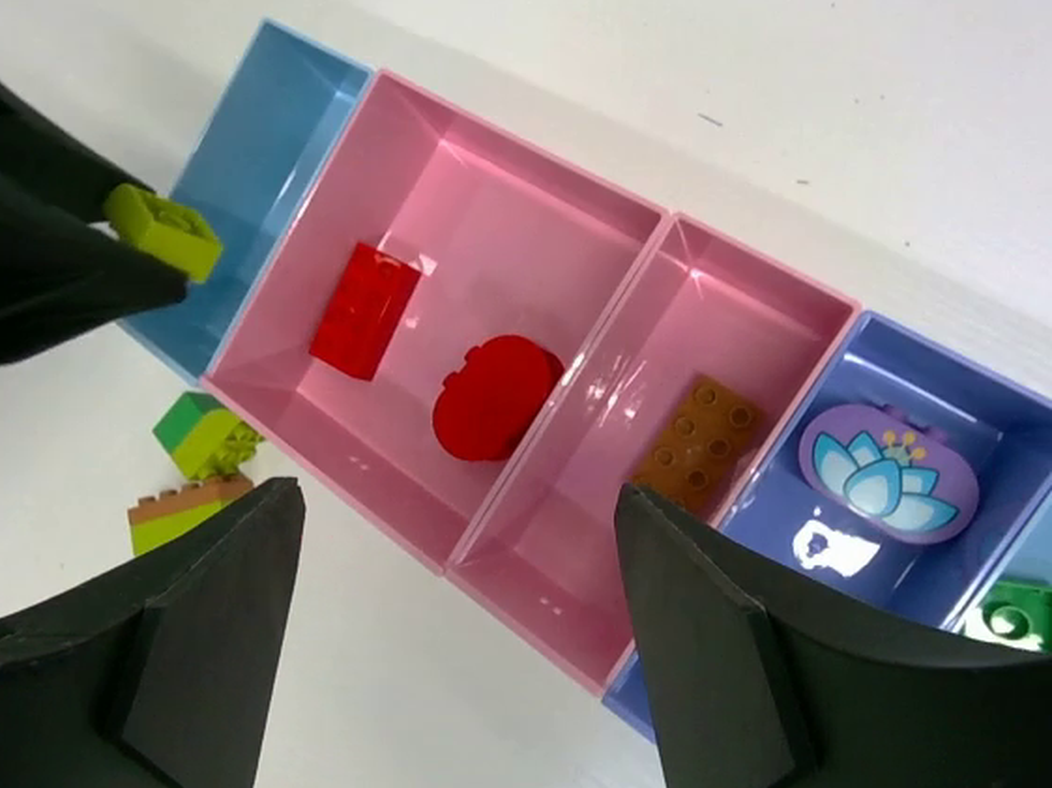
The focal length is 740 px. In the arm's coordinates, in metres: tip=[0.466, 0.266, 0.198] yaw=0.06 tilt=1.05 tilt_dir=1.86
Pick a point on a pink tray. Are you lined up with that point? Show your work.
Pink tray: pixel (712, 309)
Where the gripper would land, going straight down: (620, 505)
Error right in the image ~ 0.045 m
Error up in the image ~ 0.086 m
Image right, in the arm's axes = (cos(yaw), sin(yaw)) = (cos(0.06), sin(0.06)) = (0.998, 0.060)
Image up, in the arm's axes = (-sin(yaw), cos(yaw)) = (-0.060, 0.998)
Move = error right * image right + error up * image up = 0.045 * (0.998, 0.060) + 0.086 * (-0.060, 0.998) = (0.040, 0.089) m
Target = tip + move = (0.466, 0.266) + (0.040, 0.089) = (0.506, 0.355) m
Distance to move = sqrt(0.040**2 + 0.089**2) = 0.098 m
Lined up (within 0.02 m)? 0.098 >= 0.02, so no
